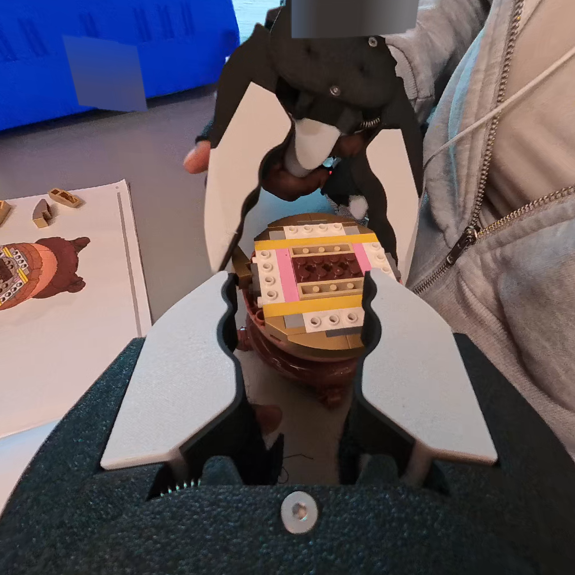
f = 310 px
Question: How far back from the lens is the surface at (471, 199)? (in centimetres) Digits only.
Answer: 18.9

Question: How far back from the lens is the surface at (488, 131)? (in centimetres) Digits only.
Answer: 18.3

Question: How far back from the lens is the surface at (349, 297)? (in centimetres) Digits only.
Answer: 13.8

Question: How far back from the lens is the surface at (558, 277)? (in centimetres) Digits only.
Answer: 13.7

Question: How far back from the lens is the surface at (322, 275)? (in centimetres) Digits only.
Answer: 14.3

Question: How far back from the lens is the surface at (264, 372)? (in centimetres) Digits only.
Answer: 18.2

